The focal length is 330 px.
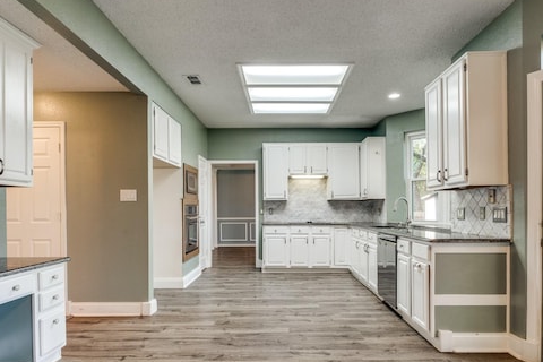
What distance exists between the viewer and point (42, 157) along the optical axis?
11.9ft

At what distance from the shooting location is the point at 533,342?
2.29 m

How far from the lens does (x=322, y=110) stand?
5088 mm

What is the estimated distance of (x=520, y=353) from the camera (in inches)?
92.5

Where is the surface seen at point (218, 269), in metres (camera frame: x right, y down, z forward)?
(-0.95, 1.64, 5.96)

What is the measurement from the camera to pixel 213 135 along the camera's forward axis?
6.33 m

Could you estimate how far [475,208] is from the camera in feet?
9.73

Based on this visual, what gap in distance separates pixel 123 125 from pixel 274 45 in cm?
180

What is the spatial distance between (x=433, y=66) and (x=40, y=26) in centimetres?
356

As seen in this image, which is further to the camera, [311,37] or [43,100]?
[43,100]

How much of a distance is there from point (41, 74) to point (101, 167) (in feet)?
3.32

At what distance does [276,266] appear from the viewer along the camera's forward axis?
18.4 ft

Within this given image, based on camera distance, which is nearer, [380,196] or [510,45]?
[510,45]

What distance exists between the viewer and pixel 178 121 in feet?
15.0

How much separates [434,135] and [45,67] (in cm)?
362

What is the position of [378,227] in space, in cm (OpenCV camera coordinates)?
(146, 65, 438)

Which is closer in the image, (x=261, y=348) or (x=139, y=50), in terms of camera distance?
(x=261, y=348)

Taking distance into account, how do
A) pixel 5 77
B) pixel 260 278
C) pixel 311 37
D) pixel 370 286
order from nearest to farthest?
pixel 5 77 → pixel 311 37 → pixel 370 286 → pixel 260 278

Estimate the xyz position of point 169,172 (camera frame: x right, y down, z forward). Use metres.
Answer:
(-1.50, -0.12, 4.86)

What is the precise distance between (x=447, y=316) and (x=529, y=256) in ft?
2.48

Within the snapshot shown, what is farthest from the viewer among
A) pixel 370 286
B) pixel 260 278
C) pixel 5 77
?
pixel 260 278

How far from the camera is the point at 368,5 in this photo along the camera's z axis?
2.44m

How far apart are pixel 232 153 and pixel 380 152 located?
2.71 metres
